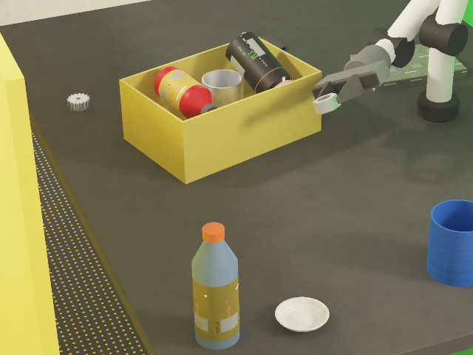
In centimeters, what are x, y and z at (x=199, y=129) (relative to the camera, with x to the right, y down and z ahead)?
(-6.3, -8.1, 200.1)

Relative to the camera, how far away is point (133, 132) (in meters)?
2.133

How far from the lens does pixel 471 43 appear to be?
97.80 inches

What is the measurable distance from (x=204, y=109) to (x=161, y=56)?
45.0cm

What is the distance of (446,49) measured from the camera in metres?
2.114

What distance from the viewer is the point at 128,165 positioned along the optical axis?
209.3 centimetres

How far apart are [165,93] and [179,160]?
0.468ft

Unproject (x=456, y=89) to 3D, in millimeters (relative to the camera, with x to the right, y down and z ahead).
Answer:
(426, -171, 2311)

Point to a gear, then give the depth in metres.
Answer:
(78, 102), 2.264 metres

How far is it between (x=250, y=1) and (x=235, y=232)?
3.043 ft

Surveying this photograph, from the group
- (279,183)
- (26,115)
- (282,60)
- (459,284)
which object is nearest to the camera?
(26,115)

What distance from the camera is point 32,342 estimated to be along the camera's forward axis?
1.485 metres

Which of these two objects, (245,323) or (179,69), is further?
(179,69)

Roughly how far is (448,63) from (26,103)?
1.101 metres

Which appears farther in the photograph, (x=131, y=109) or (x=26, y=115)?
(x=131, y=109)

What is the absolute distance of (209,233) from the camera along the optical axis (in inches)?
62.36

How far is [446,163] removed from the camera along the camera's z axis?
2.074 meters

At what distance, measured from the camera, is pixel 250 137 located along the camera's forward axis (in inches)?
81.97

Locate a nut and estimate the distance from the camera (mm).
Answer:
[326, 103], 1964 mm
